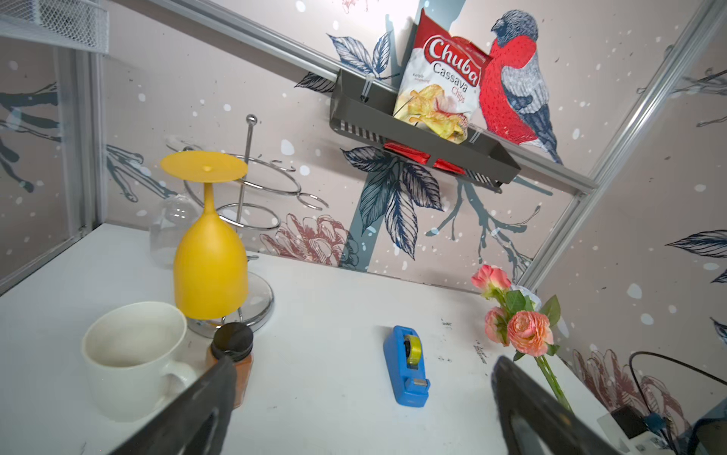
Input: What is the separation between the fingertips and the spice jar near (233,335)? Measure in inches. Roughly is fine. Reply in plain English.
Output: About 10 in from the spice jar near (233,335).
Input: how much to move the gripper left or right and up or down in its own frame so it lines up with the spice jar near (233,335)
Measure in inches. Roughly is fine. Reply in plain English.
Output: Go 6 in left and 6 in down.
